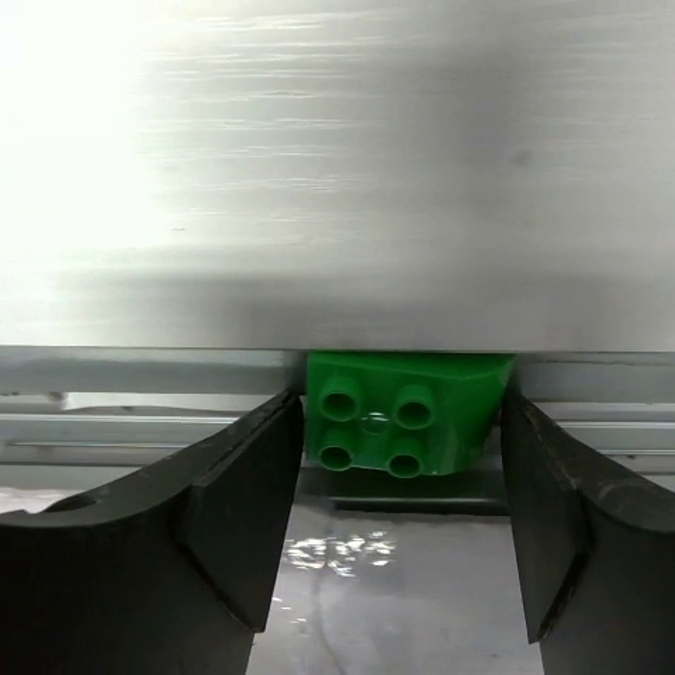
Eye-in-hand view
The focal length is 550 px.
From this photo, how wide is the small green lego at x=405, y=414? 4.2 centimeters, roughly.
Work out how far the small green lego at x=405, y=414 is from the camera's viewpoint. 12.1 centimeters, roughly.
